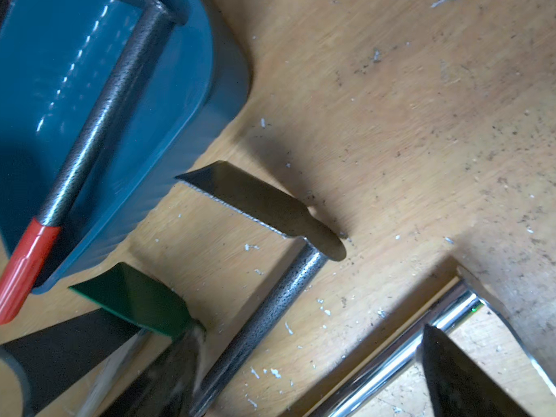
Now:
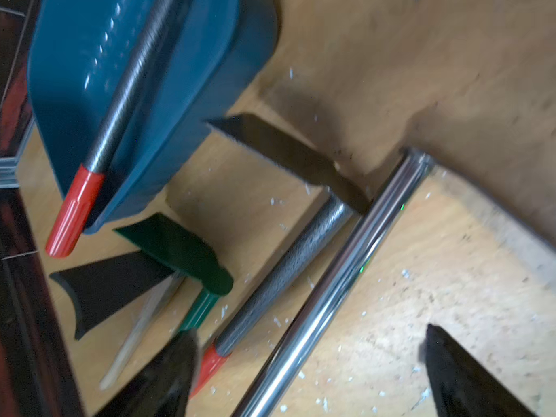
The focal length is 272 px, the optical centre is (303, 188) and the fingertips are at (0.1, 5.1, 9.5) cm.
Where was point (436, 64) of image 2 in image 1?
[396, 119]
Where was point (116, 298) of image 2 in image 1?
[72, 368]
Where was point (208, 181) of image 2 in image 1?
[178, 227]
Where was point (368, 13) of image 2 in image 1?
[334, 72]
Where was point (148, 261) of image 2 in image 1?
[109, 320]
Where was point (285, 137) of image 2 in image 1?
[259, 186]
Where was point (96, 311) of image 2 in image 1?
[47, 387]
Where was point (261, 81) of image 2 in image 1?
[233, 128]
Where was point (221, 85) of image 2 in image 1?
[195, 135]
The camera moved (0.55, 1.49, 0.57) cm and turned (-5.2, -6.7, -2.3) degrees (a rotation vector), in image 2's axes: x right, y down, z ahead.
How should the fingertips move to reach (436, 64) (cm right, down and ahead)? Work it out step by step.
Match in image 1: (396, 119)
Lens distortion: small, but non-square pixels can throw off triangulation
Depth by eye ≈ 18.2 cm
Right of the camera ≈ 8.9 cm
Down from the camera ≈ -7.7 cm
Offset = (right, down, depth) - fingertips = (8.9, -7.7, 18.2) - (0.1, 5.1, 9.5) = (8.8, -12.8, 8.7) cm
Would the fingertips close on that exact spot? no
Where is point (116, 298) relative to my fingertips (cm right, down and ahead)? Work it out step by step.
Match in image 1: (72, 368)
Lens distortion: small, but non-square pixels can throw off triangulation
Depth by eye ≈ 25.3 cm
Right of the camera ≈ -17.4 cm
Down from the camera ≈ 9.5 cm
Offset = (right, down, depth) - fingertips = (-17.4, 9.5, 25.3) - (0.1, 5.1, 9.5) = (-17.5, 4.4, 15.8) cm
Would the fingertips close on that exact spot? no
